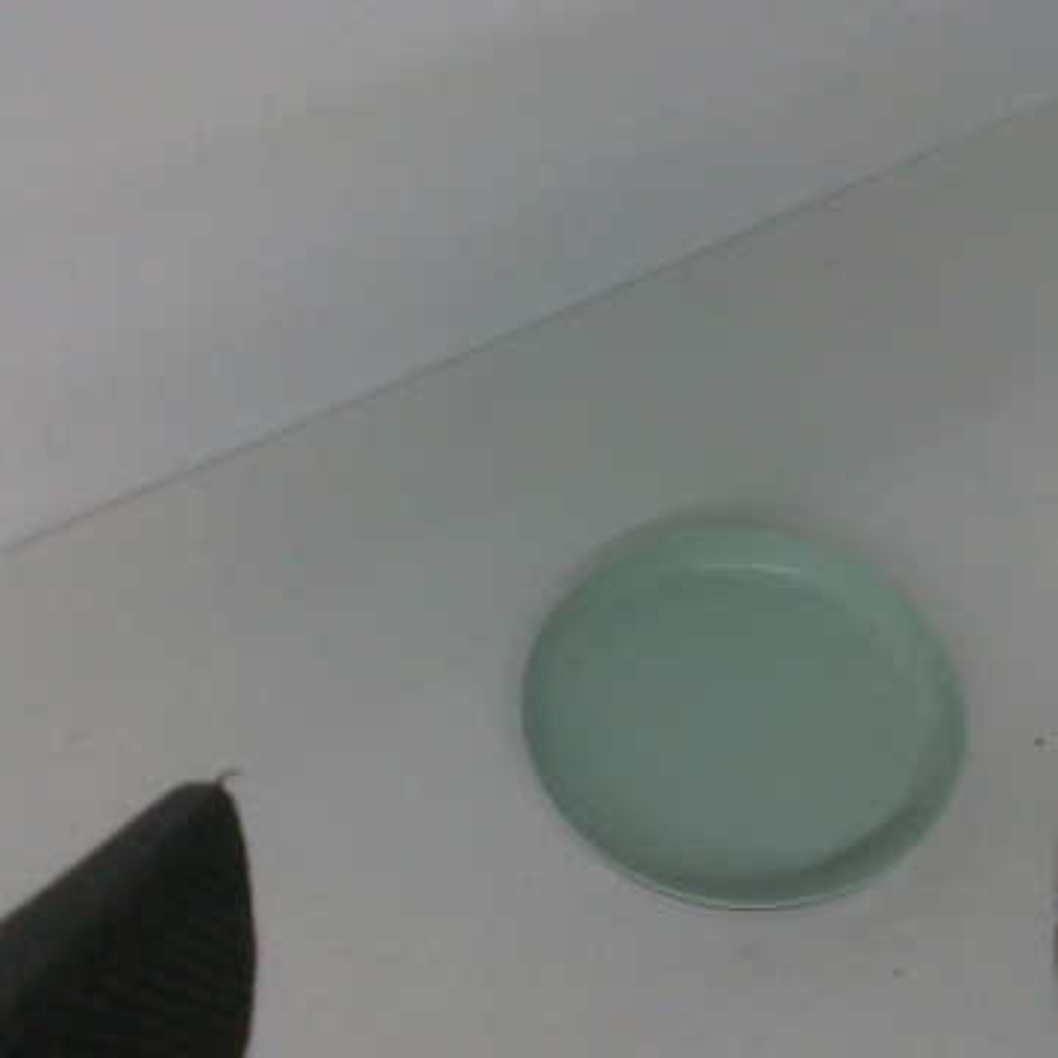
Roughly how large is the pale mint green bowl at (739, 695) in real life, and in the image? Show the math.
Actual size: about 18.6 cm
Edges: (524, 718), (962, 718)
Apparent size = 962 - 524 = 438 px
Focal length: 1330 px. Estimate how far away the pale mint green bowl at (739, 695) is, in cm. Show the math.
Distance from the camera = focal length * actual size / apparent size = 1330 * 18.6 / 438 = 56.5 cm
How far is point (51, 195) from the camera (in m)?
0.54
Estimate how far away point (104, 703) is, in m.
0.59
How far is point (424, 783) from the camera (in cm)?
56.5
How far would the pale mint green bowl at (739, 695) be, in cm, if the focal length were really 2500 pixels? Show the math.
Distance from the camera = focal length * actual size / apparent size = 2500 * 18.6 / 438 = 106.2 cm
